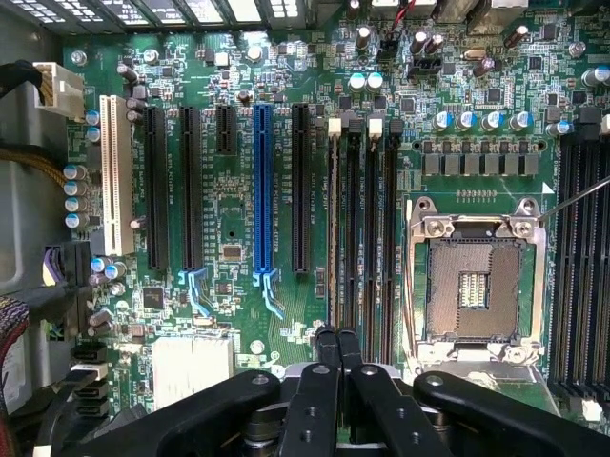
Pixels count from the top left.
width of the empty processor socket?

about 4.9 centimeters

